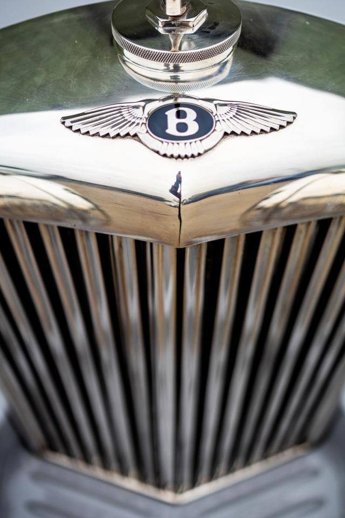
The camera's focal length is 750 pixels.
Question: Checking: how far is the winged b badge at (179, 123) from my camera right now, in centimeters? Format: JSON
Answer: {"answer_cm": 43}

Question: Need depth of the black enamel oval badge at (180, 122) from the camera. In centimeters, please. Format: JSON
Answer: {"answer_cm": 43}

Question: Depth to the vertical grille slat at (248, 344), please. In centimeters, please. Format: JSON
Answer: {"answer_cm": 58}

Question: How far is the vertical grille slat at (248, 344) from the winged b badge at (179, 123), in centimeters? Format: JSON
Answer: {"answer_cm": 22}

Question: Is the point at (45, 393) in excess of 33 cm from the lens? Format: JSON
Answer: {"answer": true}

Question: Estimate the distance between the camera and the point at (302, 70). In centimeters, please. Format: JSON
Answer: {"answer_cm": 47}

